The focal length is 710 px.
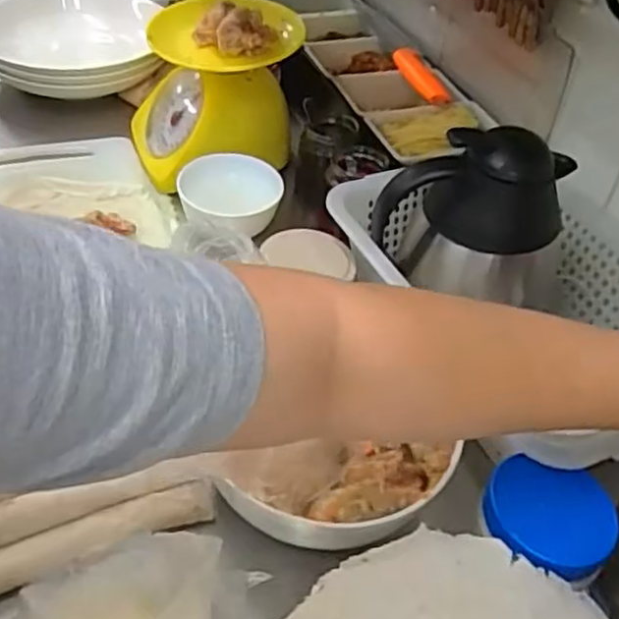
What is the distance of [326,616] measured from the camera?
0.365 metres

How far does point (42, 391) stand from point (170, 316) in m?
0.051

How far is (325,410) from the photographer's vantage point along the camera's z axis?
30.5 centimetres

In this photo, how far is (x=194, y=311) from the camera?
0.250 meters

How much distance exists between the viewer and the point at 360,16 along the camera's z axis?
3.150 ft

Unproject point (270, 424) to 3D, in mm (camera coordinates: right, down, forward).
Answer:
(-17, 46, 301)

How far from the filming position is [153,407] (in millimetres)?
238

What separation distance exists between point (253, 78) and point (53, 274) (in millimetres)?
573

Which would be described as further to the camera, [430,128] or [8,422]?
[430,128]

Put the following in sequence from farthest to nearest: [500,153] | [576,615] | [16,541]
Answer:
1. [500,153]
2. [16,541]
3. [576,615]

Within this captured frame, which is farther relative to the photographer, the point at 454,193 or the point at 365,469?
the point at 454,193

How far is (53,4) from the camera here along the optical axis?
94.3cm

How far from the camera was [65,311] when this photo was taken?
21.2 cm

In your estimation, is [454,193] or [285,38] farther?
[285,38]

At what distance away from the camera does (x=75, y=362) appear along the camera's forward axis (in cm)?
21.4

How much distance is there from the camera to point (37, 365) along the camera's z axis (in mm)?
204

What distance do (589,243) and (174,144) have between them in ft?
1.469

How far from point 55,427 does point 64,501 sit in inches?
11.01

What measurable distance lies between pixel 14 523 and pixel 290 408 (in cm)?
26.3

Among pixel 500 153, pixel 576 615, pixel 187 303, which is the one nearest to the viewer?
pixel 187 303

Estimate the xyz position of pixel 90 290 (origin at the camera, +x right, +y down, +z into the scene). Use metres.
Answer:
(-0.070, -0.006, 0.222)

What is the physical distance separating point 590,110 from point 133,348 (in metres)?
0.608

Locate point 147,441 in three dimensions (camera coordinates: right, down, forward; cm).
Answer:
(-5.6, 4.5, 24.9)
